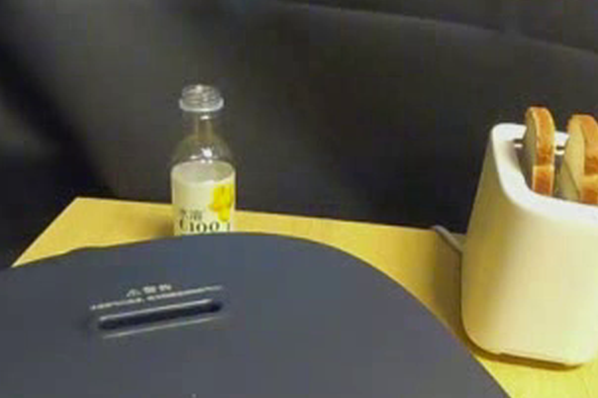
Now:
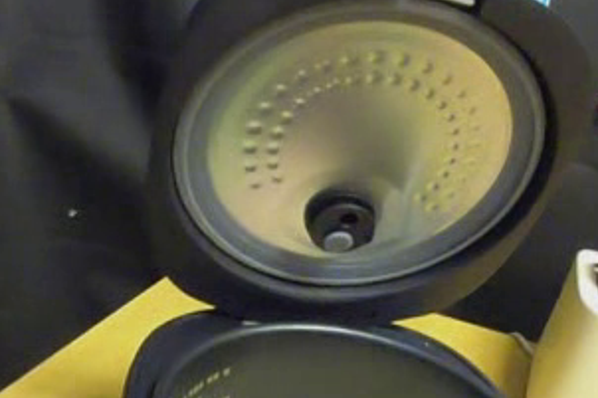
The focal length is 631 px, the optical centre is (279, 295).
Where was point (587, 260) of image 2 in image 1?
[504, 137]
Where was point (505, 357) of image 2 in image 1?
[429, 260]
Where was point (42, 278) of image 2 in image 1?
out of view
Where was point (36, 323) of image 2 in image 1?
out of view
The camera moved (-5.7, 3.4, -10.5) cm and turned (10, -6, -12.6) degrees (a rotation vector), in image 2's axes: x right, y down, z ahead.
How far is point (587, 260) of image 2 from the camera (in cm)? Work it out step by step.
Same point in image 1: (504, 137)
Lens distortion: too large to triangulate
Depth ≈ 65.5 cm
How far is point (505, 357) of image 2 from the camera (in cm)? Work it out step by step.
Same point in image 1: (429, 260)
Lens distortion: too large to triangulate
Depth ≈ 74.3 cm
